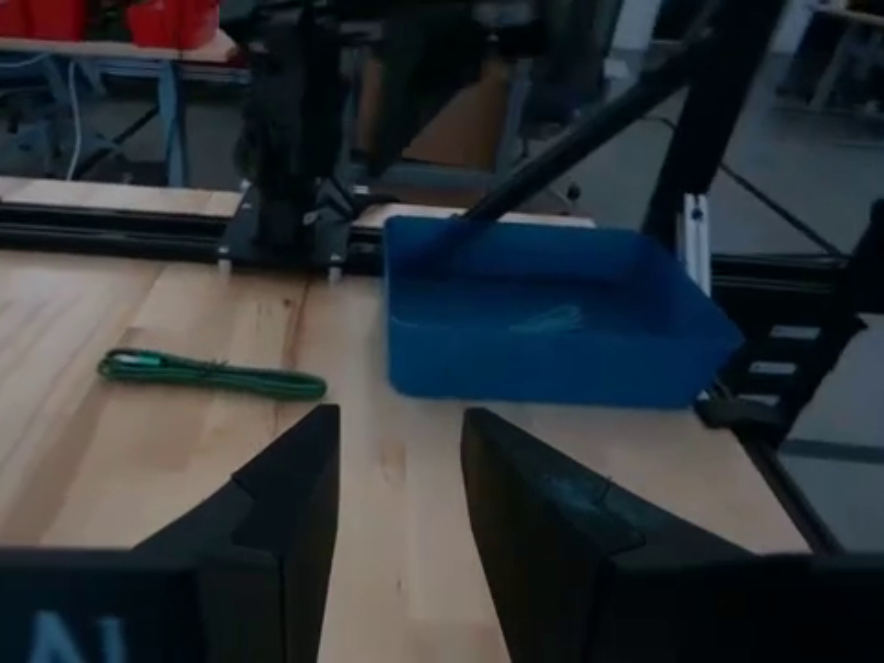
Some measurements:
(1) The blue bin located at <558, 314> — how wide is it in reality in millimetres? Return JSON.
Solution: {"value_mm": 269}
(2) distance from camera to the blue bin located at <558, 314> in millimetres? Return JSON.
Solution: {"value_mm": 537}
